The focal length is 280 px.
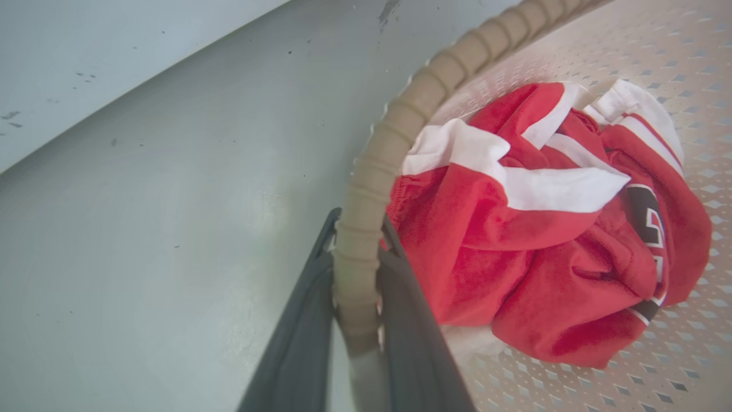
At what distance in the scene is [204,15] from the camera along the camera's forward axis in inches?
6.57

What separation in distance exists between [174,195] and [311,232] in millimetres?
106

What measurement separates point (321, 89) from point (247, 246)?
13.9cm

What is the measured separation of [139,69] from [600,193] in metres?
0.313

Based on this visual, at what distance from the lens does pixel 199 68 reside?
209 mm

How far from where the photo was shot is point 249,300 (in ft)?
0.720

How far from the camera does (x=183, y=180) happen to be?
20.9 cm

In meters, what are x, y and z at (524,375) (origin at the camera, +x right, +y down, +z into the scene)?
(0.126, 0.141, 0.216)

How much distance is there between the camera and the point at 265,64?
21.8cm

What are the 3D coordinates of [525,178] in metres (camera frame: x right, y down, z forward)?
(0.105, -0.013, 0.183)

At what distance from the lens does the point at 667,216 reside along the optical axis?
0.215m

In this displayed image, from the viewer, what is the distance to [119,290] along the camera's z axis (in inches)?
7.90

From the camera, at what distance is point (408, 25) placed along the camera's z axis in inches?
9.59

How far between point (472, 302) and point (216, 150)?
216mm

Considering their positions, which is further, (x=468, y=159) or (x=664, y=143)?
(x=664, y=143)

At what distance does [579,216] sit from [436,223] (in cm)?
9.5

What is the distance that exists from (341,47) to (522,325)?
0.254 m

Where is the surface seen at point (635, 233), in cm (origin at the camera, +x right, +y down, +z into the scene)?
(19.5, 2.6, 19.4)

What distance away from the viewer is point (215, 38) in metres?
0.194
